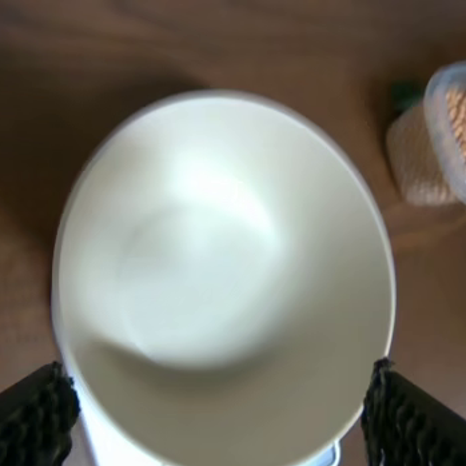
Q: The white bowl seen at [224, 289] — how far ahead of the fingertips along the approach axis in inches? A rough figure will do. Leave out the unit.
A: 6
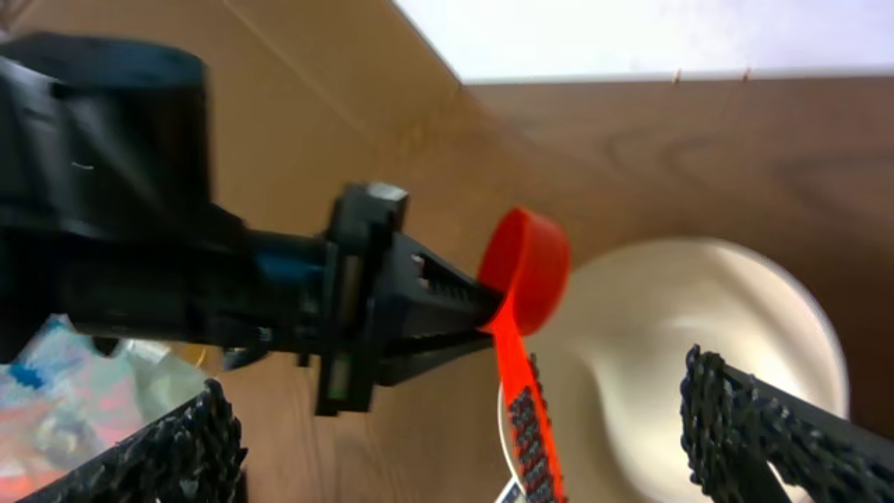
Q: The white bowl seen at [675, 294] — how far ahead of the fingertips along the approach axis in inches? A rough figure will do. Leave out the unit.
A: 7
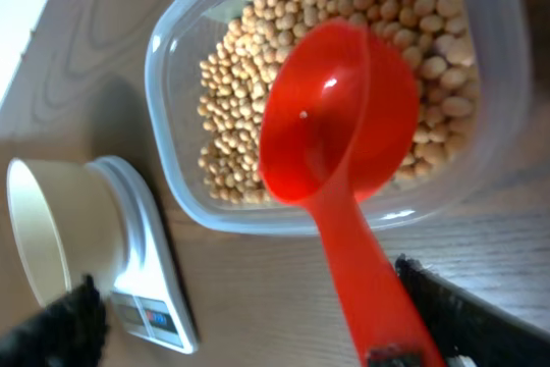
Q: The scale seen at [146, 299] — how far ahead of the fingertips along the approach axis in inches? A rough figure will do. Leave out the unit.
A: 8
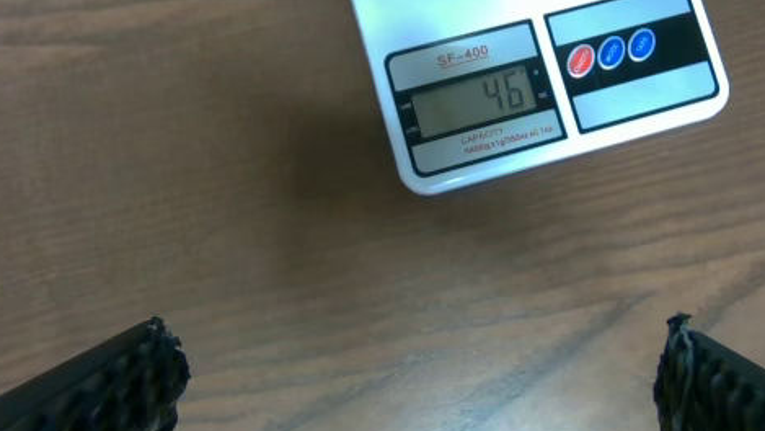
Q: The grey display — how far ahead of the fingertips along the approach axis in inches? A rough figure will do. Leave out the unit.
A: 6
